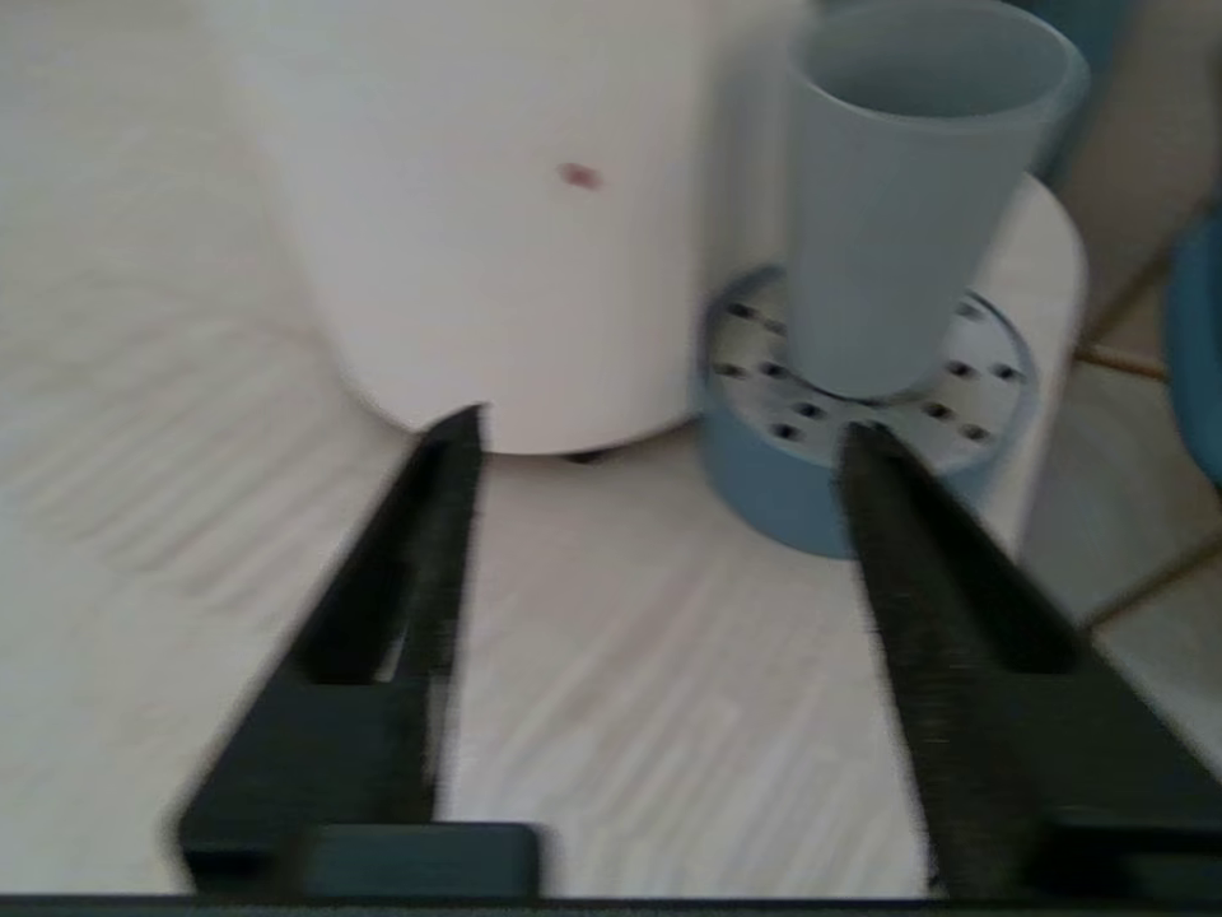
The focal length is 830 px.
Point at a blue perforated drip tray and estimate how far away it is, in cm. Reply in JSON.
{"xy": [772, 422], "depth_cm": 29.1}
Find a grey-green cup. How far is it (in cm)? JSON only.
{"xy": [936, 80], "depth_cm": 26.1}
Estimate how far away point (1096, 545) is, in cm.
130.3
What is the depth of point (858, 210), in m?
0.234
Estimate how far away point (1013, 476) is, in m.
0.326
